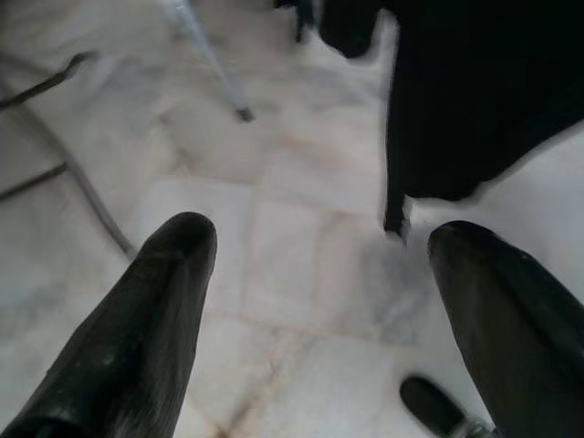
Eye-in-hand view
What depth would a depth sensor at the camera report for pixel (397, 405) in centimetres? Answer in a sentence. I'd estimate 62.6cm.
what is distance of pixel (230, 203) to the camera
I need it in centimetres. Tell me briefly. About 81.4cm from the camera.
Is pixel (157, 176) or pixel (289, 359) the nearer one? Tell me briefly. Pixel (289, 359).
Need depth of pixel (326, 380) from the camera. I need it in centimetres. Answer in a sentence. The depth is 65.9cm.
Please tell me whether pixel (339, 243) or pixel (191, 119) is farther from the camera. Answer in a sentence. Pixel (191, 119) is the more distant one.
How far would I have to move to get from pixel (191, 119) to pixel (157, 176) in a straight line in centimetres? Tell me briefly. Best guess: 16.1cm.
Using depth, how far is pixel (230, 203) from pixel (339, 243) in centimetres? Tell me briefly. ~25.5cm
